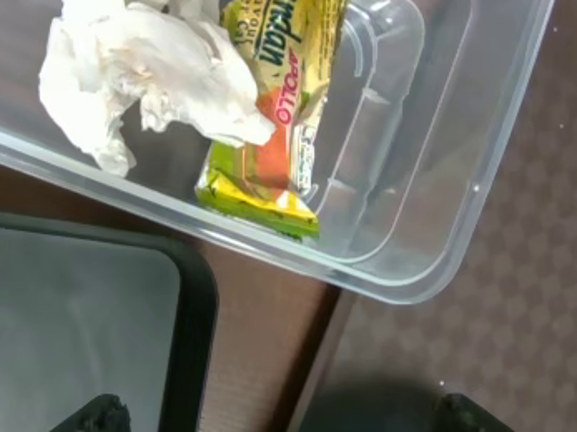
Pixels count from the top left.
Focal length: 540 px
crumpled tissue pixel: (140, 55)
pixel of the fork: no fork in view
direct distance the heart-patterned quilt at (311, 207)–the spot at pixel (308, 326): no heart-patterned quilt visible
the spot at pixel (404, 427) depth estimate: 27.6 centimetres
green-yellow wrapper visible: yes
